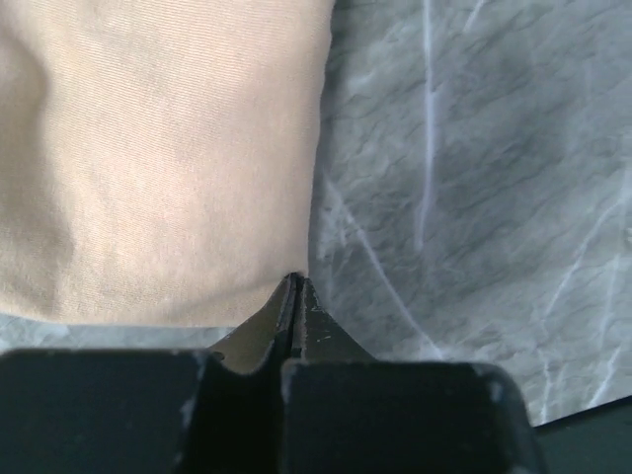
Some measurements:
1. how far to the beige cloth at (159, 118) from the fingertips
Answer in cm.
7.8 cm
